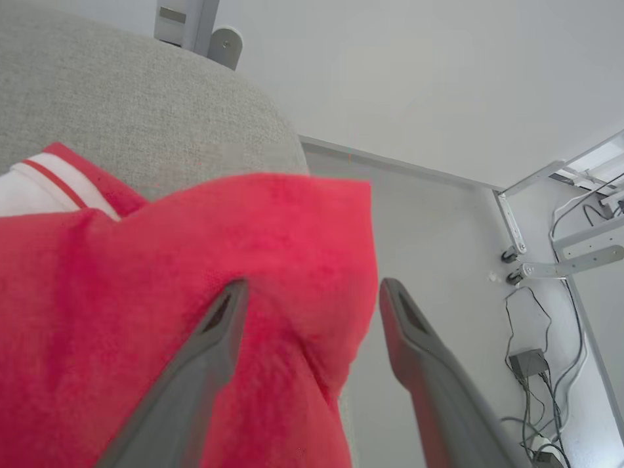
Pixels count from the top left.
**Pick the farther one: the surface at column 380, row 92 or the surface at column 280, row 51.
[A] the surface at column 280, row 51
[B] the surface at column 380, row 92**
B

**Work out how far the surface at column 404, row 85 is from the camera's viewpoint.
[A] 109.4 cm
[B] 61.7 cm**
B

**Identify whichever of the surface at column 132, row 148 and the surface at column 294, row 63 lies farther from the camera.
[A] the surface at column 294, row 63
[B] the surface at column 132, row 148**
A

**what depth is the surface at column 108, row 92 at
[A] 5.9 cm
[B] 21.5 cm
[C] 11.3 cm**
B

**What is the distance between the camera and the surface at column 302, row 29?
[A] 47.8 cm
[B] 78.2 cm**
A

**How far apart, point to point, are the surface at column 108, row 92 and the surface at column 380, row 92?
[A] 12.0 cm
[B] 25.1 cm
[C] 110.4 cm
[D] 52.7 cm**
D

